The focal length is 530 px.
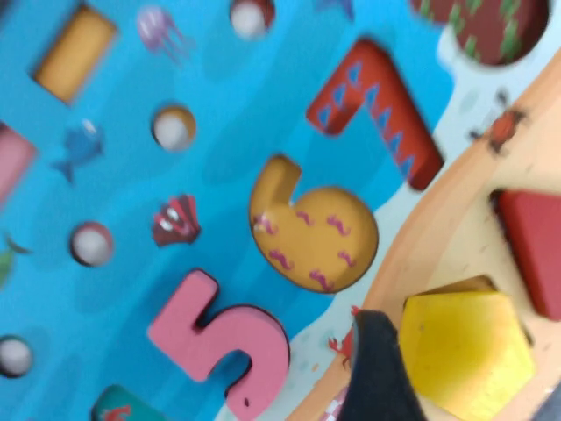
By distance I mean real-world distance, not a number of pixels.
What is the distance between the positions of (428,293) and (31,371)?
0.336 feet

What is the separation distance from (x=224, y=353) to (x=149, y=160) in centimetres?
5.1

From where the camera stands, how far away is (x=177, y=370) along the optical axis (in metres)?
0.14

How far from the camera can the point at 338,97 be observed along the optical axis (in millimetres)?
132

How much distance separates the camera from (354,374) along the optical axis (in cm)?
8.4

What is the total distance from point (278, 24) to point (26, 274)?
3.47 inches

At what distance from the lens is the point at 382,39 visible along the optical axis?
0.13 m

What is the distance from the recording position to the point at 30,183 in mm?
134

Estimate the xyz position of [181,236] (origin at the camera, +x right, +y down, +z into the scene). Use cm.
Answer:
(-2.5, 0.5, 13.3)

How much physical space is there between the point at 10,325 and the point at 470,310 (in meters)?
0.11

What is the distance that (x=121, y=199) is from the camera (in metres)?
0.13

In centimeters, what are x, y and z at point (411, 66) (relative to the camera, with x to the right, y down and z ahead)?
(3.2, -3.7, 13.1)

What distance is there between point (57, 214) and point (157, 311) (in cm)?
3.5

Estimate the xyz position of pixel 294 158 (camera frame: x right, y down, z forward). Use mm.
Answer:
(3, -14, 132)

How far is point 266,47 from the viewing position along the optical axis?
0.13 m

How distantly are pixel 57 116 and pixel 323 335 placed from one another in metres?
0.09

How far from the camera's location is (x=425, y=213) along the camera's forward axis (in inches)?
5.25

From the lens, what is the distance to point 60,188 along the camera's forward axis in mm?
133
